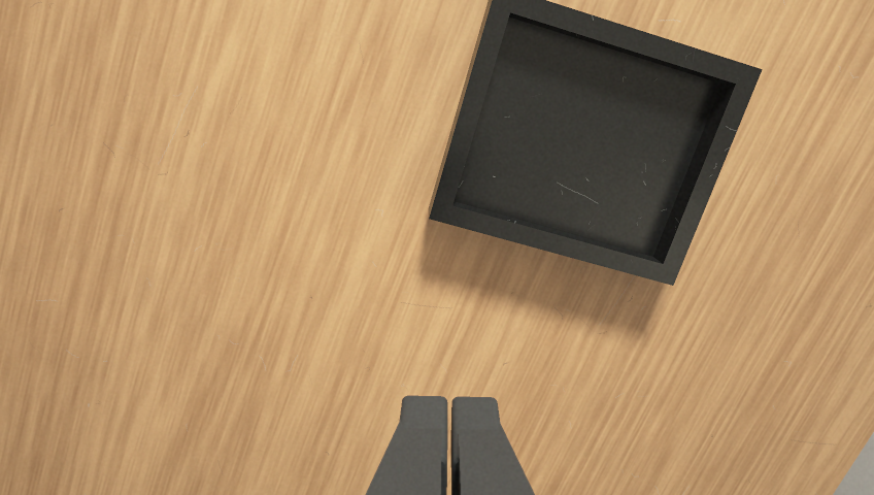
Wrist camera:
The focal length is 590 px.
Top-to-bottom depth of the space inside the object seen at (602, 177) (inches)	0.5
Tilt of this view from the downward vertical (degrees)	16
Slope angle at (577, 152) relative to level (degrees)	0
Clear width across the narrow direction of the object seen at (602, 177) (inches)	3.2
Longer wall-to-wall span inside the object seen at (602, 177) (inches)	4.0
